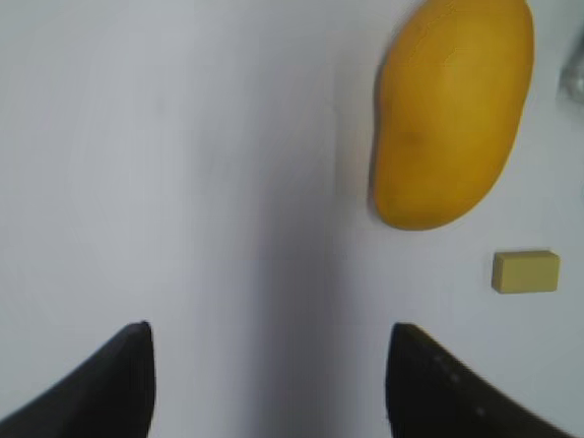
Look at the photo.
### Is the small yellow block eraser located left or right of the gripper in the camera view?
right

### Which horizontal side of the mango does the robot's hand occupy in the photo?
left

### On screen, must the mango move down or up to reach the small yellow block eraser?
down

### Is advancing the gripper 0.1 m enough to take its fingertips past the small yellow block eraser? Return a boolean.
false

